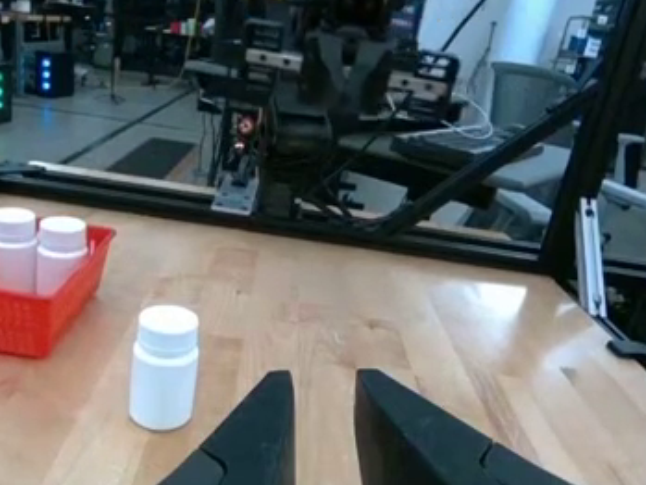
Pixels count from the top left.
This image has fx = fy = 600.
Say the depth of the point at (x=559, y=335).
~615 mm

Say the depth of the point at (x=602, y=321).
~672 mm

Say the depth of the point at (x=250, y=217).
~747 mm

